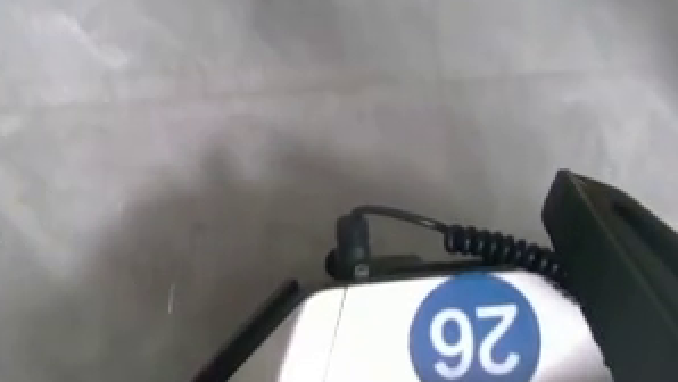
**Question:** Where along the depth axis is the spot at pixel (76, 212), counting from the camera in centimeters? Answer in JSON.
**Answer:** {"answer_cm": 72.4}

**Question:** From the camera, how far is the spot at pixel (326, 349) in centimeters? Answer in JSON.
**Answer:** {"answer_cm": 52.1}

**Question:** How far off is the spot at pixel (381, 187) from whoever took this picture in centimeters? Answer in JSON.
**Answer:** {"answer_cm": 80.2}

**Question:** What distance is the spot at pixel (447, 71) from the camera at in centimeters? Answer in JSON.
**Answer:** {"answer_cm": 82.7}

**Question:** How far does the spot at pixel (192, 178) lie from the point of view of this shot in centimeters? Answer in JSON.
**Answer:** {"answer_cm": 75.0}

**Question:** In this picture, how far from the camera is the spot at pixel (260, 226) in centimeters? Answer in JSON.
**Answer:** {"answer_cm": 76.7}

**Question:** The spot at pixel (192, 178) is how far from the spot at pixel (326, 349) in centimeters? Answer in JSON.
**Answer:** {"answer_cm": 29.6}

